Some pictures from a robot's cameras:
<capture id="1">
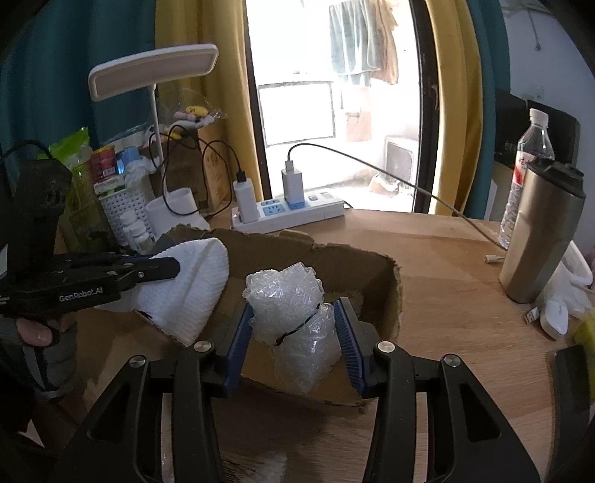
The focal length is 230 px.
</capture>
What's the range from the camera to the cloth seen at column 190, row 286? ~19 cm
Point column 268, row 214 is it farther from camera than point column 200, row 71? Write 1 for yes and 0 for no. 1
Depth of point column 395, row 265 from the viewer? ~17 cm
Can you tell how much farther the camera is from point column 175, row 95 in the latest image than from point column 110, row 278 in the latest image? ~28 cm
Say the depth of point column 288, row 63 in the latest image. ~138 cm
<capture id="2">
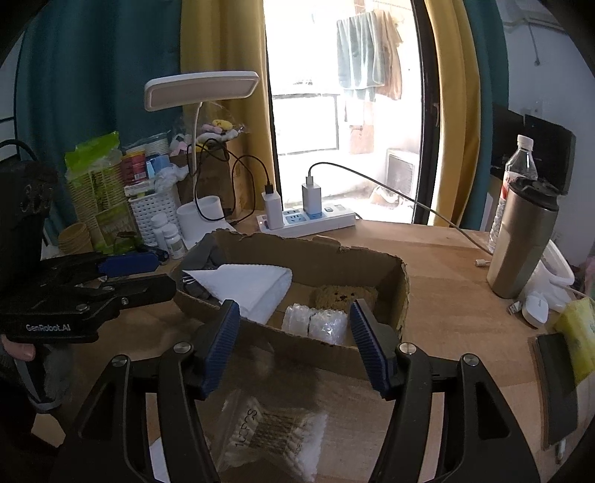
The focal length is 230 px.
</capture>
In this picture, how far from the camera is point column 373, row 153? ~163 cm
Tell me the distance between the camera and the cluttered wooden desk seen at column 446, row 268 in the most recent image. ~31 cm
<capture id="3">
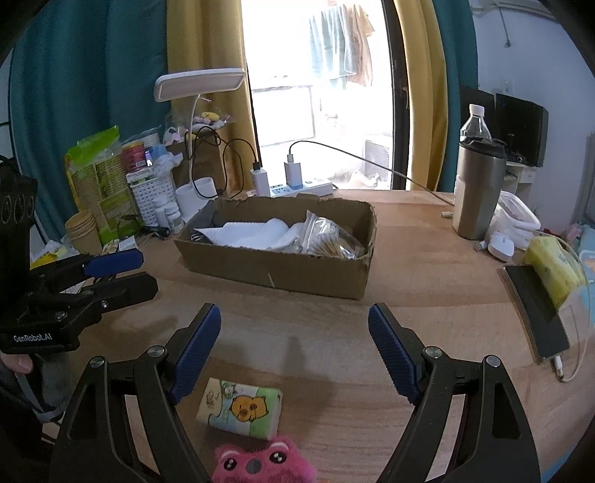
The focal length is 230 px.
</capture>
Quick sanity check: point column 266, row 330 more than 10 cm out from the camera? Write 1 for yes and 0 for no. 1
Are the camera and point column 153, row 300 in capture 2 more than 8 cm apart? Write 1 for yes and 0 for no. 1
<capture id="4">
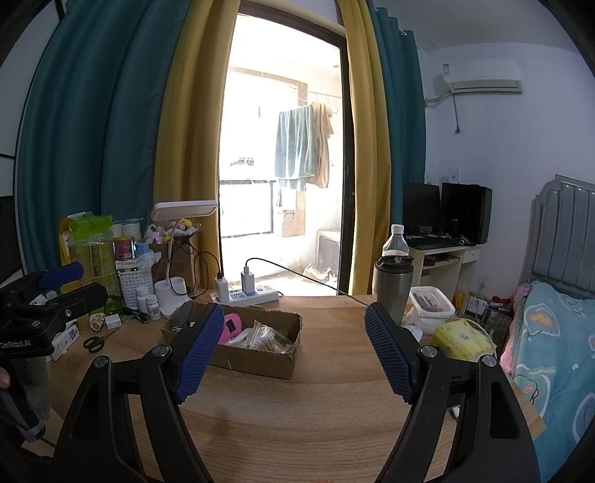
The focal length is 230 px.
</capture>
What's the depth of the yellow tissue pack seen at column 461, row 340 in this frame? ~32 cm
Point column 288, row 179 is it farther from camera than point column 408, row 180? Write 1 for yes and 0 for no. 1
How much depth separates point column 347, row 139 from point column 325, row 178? ~51 cm
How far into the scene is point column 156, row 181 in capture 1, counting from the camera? ~40 cm
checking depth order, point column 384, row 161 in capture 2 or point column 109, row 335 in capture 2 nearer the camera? point column 109, row 335 in capture 2
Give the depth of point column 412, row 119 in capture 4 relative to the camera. ~136 cm
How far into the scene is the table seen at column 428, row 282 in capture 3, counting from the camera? ~26 cm
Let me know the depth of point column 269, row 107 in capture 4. ~182 cm
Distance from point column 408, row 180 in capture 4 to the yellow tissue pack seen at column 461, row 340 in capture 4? ~145 cm
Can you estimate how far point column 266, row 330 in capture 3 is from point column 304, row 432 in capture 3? ~12 cm
